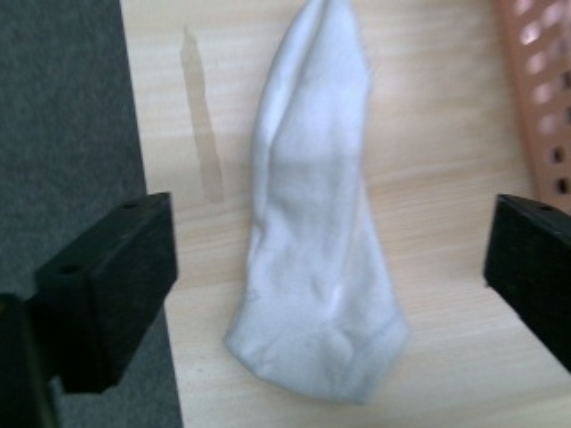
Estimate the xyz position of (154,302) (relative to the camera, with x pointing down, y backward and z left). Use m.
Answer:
(0.020, -0.091, 0.030)

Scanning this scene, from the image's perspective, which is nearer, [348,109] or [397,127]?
[348,109]

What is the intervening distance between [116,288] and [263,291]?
114 mm

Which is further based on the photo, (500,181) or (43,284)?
(500,181)

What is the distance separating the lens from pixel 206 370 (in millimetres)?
191

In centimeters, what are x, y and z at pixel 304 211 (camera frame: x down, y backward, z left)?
(-0.1, -18.1, -0.9)

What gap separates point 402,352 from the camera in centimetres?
19.2

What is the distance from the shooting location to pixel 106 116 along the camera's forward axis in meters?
0.84

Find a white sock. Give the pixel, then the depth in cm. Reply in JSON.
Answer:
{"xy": [316, 222], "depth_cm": 18.2}

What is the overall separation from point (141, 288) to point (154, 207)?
20 mm

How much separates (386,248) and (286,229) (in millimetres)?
53

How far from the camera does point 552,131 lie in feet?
0.57

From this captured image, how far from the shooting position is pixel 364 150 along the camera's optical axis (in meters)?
0.20

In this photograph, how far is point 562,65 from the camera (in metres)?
0.16

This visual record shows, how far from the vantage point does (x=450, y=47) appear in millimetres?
201

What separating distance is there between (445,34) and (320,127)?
3.84 inches

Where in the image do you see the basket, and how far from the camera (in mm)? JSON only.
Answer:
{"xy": [555, 116], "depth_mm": 171}

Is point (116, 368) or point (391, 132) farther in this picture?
point (391, 132)

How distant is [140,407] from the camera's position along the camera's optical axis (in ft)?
2.54
